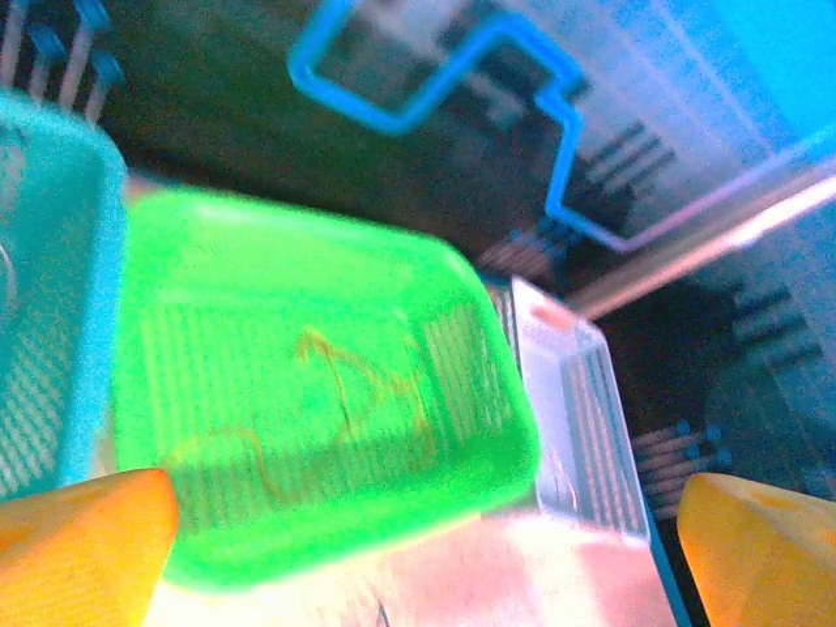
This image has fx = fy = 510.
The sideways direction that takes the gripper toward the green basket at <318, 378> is left.
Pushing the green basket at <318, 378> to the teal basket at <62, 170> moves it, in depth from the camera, closer
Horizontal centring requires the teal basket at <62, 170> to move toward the right.
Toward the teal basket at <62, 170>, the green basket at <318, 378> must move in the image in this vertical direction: up.
